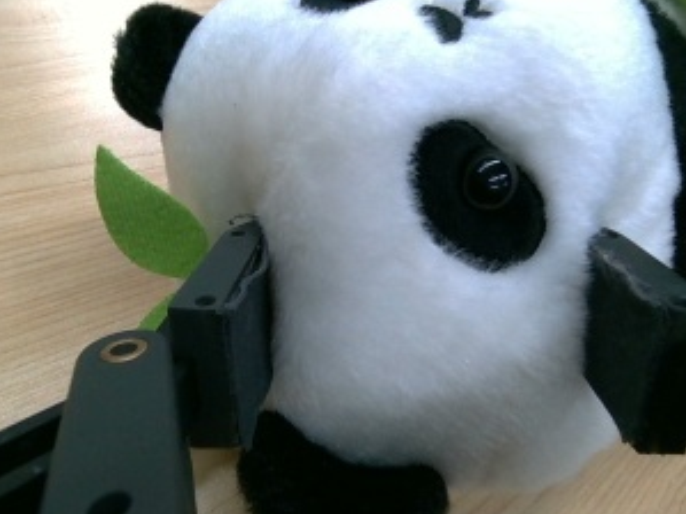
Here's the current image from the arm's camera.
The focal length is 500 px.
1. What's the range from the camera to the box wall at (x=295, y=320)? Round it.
no box wall in this image
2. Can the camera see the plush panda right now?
yes
